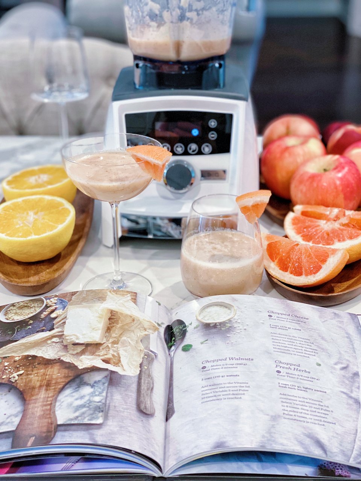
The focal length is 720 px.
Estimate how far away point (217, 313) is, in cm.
64.5
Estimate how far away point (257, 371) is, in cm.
58.8
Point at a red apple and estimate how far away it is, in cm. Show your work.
Pixel: (287, 161)
Opposite edges: (266, 183), (310, 137)
Size in the image = √((310 − 266)² + (183 − 137)²) = 64 px
Actual size ≈ 7.9 cm
Distance from the camera = focal length × actual size ÷ size in the image = 720 × 7.9 ÷ 64 = 88.9 cm
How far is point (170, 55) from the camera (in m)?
0.788
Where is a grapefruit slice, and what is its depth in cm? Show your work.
Pixel: (301, 261)
Opposite edges: (264, 254), (342, 268)
Size in the image = √((342 − 264)² + (268 − 254)²) = 79 px
Actual size ≈ 7.9 cm
Distance from the camera = focal length × actual size ÷ size in the image = 720 × 7.9 ÷ 79 = 72.0 cm
